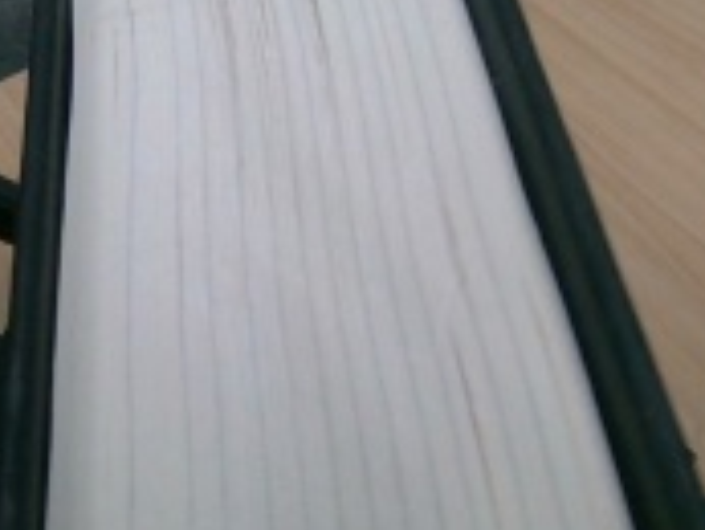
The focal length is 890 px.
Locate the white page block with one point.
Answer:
[311,332]

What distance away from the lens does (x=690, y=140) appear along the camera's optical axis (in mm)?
398

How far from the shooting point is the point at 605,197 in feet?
1.246

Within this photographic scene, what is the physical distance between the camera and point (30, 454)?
0.219 ft

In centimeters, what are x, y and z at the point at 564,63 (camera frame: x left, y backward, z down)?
(-9.3, -42.8, -9.0)

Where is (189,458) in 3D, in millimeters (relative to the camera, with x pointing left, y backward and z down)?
(13, -70, 16)

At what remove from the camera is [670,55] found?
0.428 metres

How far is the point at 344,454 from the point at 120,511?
0.019 meters

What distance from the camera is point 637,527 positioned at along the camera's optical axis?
71 millimetres

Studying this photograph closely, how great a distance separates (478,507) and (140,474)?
0.088 ft

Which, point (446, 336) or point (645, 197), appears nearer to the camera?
point (446, 336)

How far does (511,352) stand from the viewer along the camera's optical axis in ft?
0.261

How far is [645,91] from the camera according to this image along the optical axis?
41.5 centimetres

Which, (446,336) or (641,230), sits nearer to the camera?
(446,336)

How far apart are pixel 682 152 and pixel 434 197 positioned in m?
0.333

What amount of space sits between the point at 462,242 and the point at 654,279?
0.948 feet

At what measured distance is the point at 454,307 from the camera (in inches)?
3.21
